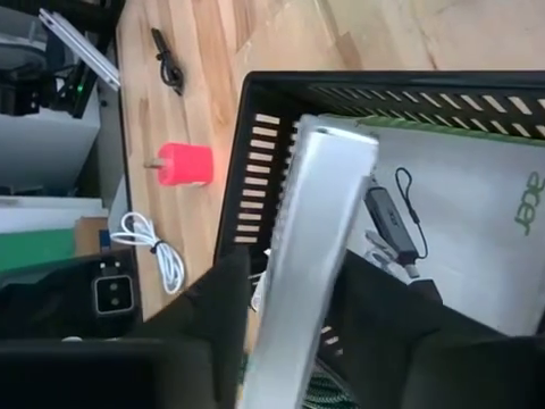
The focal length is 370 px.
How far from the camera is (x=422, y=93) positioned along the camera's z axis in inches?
4.83

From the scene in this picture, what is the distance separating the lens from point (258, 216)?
8.35 inches

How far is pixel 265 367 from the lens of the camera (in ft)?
0.276

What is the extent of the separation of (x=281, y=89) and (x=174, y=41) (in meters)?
0.277

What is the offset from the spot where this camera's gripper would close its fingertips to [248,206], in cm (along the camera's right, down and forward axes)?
(-2.0, -1.7, 9.8)

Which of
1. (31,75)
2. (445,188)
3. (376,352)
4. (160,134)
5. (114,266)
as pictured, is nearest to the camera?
(376,352)

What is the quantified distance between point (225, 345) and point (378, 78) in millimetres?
101

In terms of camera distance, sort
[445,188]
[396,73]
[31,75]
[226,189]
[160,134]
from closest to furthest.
[396,73] < [445,188] < [226,189] < [160,134] < [31,75]

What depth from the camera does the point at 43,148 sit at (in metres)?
3.924

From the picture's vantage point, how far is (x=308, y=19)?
23.3cm

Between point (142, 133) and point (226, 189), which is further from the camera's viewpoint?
point (142, 133)

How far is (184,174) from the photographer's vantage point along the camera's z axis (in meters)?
0.310

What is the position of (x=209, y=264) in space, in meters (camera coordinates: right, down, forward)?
(-0.056, 0.053, 0.325)

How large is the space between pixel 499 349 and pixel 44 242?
375.5cm

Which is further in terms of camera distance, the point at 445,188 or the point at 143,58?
the point at 143,58

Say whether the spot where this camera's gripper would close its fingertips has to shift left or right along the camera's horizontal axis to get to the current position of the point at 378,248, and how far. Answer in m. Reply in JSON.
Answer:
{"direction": "right", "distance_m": 0.041}

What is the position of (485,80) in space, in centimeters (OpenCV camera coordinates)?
(5.7, -3.4, 10.1)

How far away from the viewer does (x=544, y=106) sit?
0.101 m

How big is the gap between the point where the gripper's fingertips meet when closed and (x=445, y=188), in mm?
76

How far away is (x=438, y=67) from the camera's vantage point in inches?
6.54

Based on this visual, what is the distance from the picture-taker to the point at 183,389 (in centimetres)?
3.9

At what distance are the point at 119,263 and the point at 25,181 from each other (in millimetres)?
4557

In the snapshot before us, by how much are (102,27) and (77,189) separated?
4.817 meters

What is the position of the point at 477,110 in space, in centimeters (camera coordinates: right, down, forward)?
(6.6, -3.0, 12.0)

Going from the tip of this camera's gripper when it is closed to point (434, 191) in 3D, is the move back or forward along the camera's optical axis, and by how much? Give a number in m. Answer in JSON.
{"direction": "forward", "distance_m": 0.041}

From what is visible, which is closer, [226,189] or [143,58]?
[226,189]

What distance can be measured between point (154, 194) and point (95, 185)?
428.0 centimetres
